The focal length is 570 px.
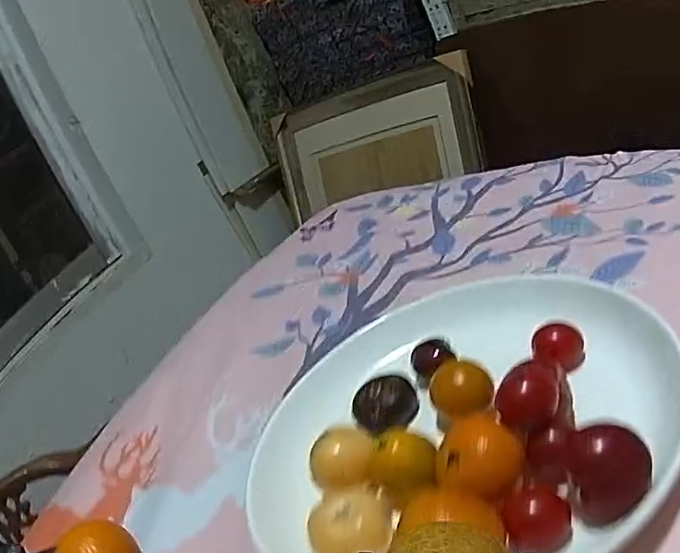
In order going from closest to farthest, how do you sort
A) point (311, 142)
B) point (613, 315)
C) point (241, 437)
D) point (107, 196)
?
point (613, 315), point (241, 437), point (107, 196), point (311, 142)

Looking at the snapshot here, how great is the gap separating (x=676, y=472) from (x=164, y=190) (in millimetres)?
1548

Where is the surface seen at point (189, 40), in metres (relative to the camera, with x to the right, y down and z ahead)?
(-0.476, -0.738, 1.596)

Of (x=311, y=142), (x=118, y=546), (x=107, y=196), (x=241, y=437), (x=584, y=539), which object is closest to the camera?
(x=118, y=546)

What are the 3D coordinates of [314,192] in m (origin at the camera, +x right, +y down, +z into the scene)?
(-0.081, -0.257, 1.715)

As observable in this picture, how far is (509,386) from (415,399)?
0.320 ft

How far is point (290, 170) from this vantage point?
1745mm

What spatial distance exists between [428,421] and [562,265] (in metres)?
0.191

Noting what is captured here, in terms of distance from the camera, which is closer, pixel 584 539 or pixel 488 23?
pixel 584 539

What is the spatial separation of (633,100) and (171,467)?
1.217 metres

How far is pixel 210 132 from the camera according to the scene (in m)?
1.667

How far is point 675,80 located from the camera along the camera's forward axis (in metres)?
1.072

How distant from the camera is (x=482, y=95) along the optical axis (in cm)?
136.4

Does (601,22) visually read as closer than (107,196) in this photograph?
Yes

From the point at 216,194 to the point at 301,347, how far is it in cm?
126.3

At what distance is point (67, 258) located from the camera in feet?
4.786

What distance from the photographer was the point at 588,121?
1.236 metres

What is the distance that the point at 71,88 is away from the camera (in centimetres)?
136.4

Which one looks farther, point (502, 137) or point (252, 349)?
point (502, 137)

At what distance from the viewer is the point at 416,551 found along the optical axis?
10.4cm

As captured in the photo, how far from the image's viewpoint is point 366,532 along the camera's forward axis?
24.5 centimetres

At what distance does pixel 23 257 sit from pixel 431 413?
4.563 feet

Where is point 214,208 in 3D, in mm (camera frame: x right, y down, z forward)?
(-377, -213, 1674)
